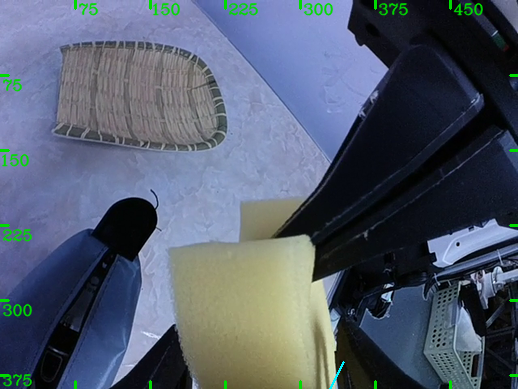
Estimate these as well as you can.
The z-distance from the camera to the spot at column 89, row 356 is 0.130 metres.
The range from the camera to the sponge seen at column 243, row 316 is 0.059 metres.
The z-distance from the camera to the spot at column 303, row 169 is 0.475 metres.
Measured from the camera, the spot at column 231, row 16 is 0.514 metres away.
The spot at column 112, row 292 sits 0.148 metres from the camera.
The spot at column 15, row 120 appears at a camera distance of 0.215 metres.
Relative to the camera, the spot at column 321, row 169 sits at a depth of 0.511 metres.
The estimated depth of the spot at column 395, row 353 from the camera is 0.445 metres.
